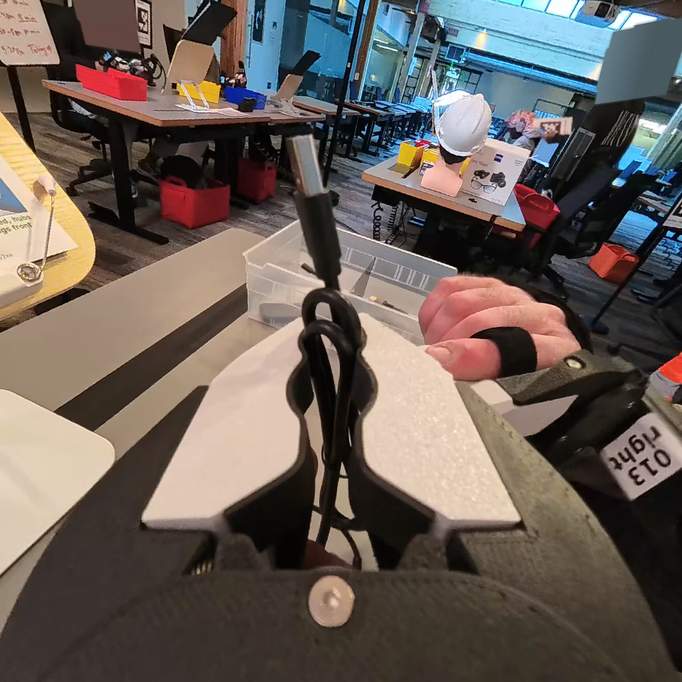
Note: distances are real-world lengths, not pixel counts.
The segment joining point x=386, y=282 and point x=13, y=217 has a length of 511 mm.
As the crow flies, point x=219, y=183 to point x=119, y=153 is 746 mm.
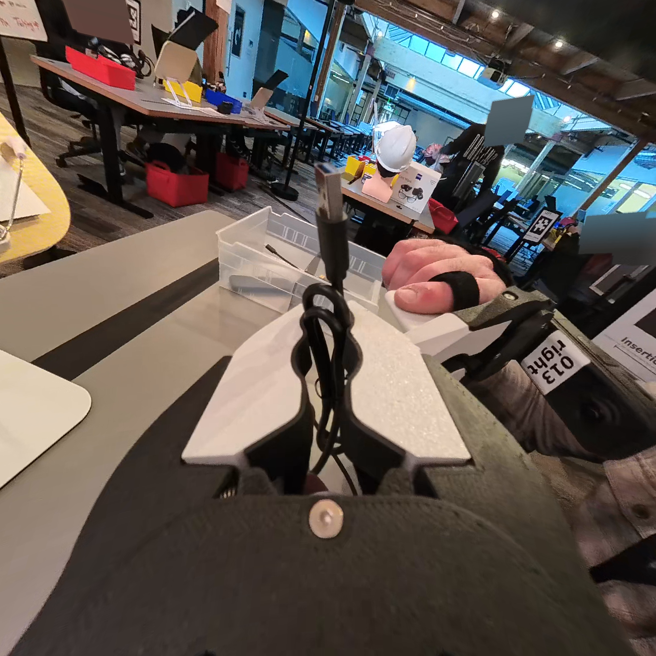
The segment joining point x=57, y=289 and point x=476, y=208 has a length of 2653 mm.
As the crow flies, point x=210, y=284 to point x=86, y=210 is 2167 mm.
